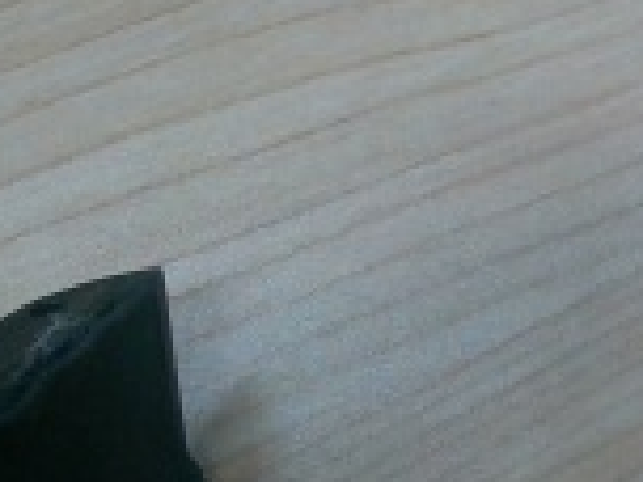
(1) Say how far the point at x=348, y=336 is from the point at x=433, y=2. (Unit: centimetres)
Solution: That's roughly 4.8 cm.
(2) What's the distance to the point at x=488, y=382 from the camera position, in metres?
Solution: Looks like 0.099 m.
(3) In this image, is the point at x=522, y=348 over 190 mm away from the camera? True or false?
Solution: False.
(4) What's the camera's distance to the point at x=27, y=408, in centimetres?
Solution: Maybe 6.9 cm.
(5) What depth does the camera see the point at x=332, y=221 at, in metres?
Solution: About 0.112 m.
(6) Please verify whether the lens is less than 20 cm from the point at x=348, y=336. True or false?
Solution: True.
